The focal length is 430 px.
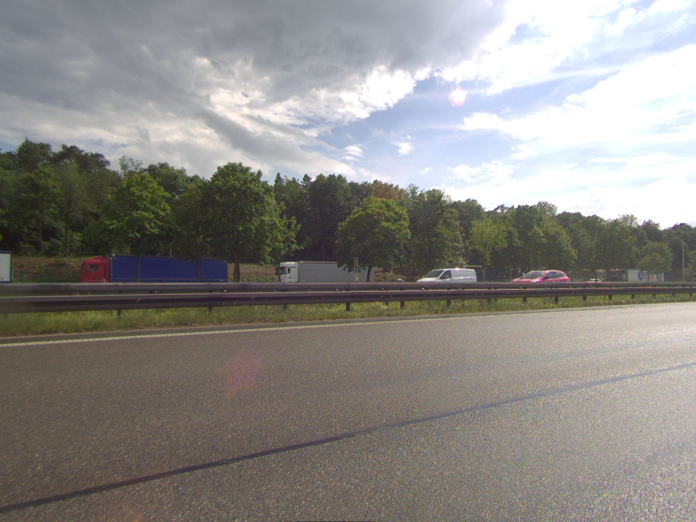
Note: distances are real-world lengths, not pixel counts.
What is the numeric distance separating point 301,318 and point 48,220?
7116 centimetres

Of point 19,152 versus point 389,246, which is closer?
point 389,246

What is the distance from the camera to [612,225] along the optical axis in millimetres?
77027

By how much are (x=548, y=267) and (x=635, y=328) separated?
59.2m

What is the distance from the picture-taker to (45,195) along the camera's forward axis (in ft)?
187

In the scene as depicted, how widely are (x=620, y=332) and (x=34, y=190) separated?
70.7m

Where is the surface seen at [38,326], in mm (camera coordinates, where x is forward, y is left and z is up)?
(8057, 5957, -1213)

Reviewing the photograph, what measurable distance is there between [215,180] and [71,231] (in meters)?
48.0

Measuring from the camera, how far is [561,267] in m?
64.8

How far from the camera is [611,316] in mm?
13027

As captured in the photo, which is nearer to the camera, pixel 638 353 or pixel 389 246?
pixel 638 353

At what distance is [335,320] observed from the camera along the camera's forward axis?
11.4 metres

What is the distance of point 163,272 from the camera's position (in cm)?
5009

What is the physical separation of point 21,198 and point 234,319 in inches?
2510

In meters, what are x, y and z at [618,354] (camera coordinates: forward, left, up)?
(7.43, -4.61, -1.54)

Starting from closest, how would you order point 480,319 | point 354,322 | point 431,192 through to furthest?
point 354,322
point 480,319
point 431,192

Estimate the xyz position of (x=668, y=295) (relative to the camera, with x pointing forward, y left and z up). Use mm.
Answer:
(21659, -15825, -1647)

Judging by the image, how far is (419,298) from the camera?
15.9 m

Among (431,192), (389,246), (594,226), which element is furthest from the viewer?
(594,226)

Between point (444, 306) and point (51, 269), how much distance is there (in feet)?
195

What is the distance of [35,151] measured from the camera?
228ft

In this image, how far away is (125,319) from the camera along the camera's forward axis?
29.2 feet

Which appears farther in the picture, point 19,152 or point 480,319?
point 19,152
